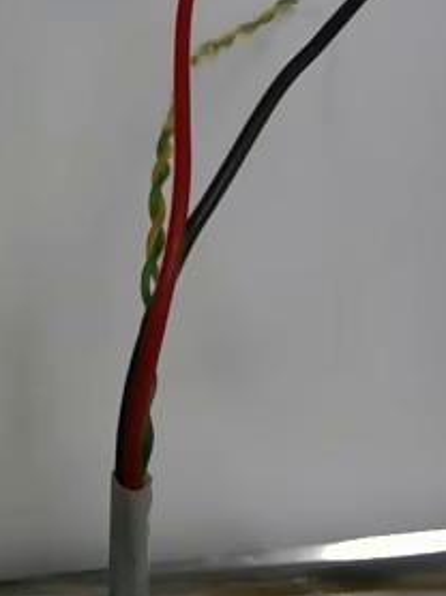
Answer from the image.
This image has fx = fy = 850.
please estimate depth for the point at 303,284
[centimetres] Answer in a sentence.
The range from the camera to the point at 303,284 is 19.6 centimeters.
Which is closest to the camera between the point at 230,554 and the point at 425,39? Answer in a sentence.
Out of the point at 230,554 and the point at 425,39, closest to the camera is the point at 425,39.
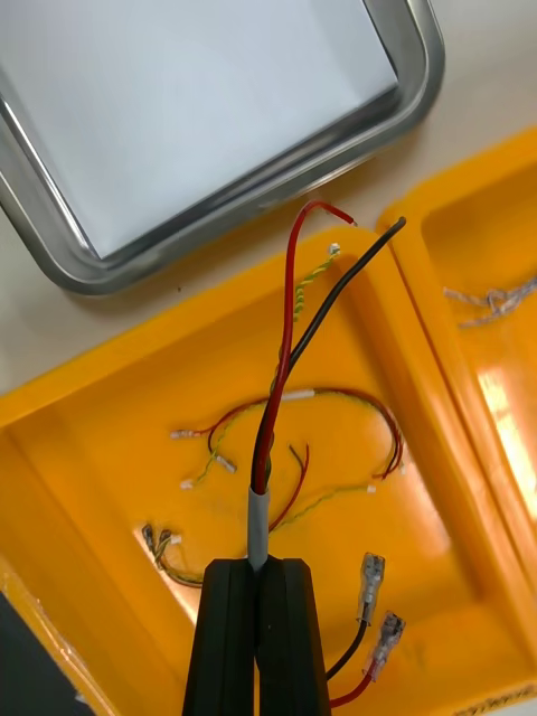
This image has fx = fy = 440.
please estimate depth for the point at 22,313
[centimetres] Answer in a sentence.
The range from the camera to the point at 22,313 is 30.2 centimeters.
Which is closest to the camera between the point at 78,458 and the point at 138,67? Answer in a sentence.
Out of the point at 78,458 and the point at 138,67, closest to the camera is the point at 138,67.
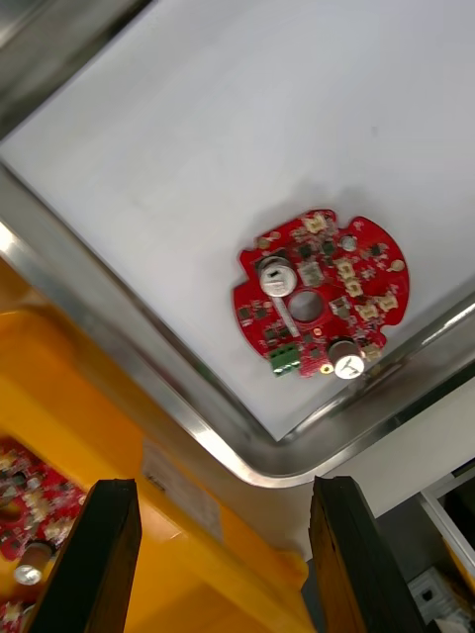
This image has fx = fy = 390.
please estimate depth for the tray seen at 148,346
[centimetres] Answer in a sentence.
The range from the camera to the tray seen at 148,346 is 19.1 centimeters.
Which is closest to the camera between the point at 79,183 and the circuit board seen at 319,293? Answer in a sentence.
Out of the point at 79,183 and the circuit board seen at 319,293, closest to the camera is the point at 79,183.
